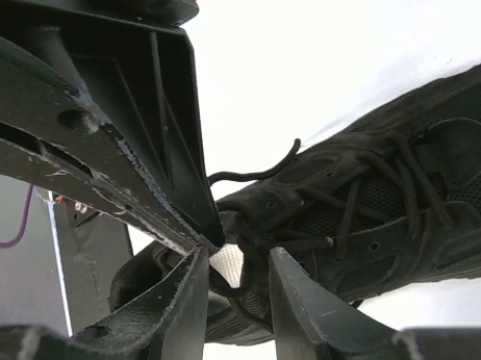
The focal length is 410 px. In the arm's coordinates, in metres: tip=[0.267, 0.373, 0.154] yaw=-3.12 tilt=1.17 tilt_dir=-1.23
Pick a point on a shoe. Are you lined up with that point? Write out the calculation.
Shoe: at (442, 185)
Where the gripper would land if it went straight down: (369, 263)
Error right in the image ≈ 0.060 m
Error up in the image ≈ 0.029 m
Image right, in the arm's axes = (cos(yaw), sin(yaw)) = (cos(-3.12), sin(-3.12)) = (-1.000, -0.022)
Image up, in the arm's axes = (-sin(yaw), cos(yaw)) = (0.022, -1.000)
Move = error right × image right + error up × image up = 0.060 × (-1.000, -0.022) + 0.029 × (0.022, -1.000) = (-0.059, -0.030) m
Goal = tip + move = (0.267, 0.373) + (-0.059, -0.030) = (0.208, 0.343) m
Length of the move = √((-0.059)² + (-0.030)²) = 0.066 m
Lined up (within 0.02 m)? 0.066 ≥ 0.02, so no
